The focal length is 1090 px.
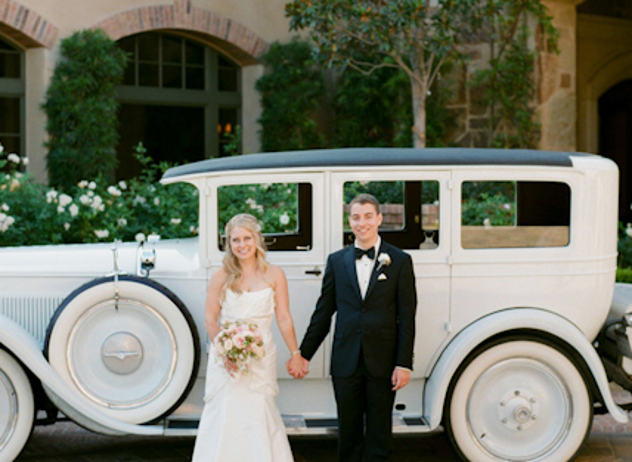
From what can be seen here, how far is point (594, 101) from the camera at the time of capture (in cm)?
1496

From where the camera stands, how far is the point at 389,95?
44.1 ft

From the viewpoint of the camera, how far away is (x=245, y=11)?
13.3 meters

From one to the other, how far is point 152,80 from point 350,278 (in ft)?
26.7

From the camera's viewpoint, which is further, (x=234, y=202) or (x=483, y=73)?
(x=483, y=73)

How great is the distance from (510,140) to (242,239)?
7.83 m

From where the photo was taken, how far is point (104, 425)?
578cm

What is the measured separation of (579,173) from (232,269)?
2.10 meters

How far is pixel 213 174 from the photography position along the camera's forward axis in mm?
5998

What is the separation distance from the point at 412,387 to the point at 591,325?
1080 mm

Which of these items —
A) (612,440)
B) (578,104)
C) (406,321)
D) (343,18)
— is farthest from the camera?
(578,104)

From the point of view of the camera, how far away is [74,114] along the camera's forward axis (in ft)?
39.1

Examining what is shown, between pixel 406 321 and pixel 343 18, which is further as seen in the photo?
pixel 343 18

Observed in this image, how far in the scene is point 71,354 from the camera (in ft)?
19.3

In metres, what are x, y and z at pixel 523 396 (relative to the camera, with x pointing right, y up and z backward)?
(1.15, -0.91, -6.06)

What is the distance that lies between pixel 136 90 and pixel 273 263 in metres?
7.42

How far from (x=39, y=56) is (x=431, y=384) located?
24.8 ft

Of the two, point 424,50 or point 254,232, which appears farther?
point 424,50

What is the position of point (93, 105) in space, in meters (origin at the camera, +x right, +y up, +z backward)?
(-2.45, 1.38, -11.94)

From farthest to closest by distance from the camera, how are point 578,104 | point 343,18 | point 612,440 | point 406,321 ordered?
point 578,104, point 343,18, point 612,440, point 406,321

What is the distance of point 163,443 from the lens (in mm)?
6995

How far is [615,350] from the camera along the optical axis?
6.42m

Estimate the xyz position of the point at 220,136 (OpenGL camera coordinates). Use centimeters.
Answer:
(-120, 119, -1364)
